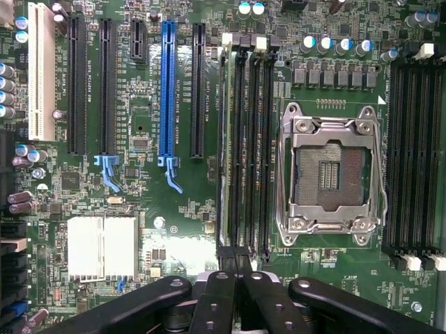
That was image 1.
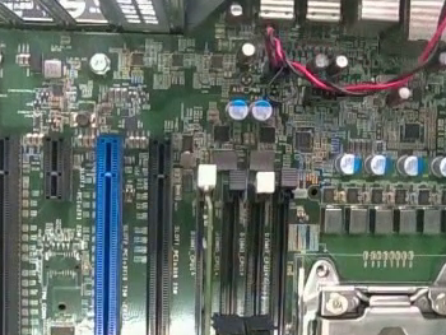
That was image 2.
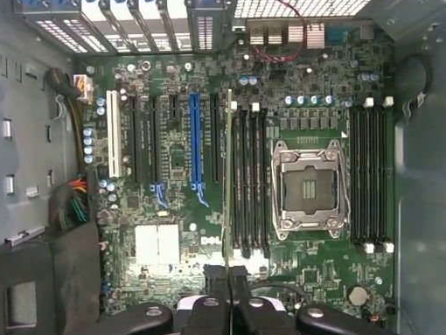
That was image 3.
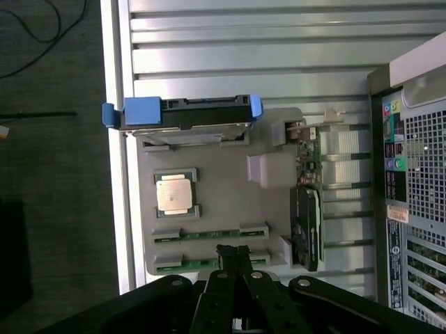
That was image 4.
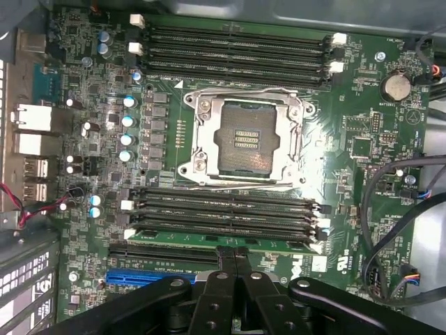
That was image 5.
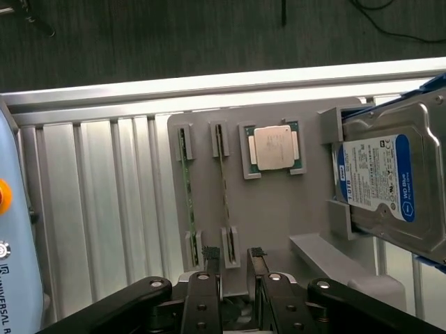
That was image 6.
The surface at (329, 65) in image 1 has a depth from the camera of 196 mm.
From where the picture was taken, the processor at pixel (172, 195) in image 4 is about 343 mm away.
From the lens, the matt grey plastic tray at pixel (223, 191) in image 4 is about 358 mm away.
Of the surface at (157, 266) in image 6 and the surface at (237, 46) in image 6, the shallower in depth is the surface at (157, 266) in image 6.
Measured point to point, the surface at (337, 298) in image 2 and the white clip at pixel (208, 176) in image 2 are 74 mm apart.
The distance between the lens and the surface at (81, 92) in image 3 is 312 mm.
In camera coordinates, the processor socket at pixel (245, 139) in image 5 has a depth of 214 mm.
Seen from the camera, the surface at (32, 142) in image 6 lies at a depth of 288 mm.
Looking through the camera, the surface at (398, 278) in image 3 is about 364 mm away.
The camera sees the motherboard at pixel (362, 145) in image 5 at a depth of 219 mm.
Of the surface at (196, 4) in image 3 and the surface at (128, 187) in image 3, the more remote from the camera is the surface at (128, 187) in image 3.
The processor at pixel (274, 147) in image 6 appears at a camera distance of 276 mm.
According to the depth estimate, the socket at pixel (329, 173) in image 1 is 197 mm from the camera.
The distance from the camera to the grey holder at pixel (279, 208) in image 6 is 291 mm.
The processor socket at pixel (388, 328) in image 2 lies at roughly 208 mm from the camera.
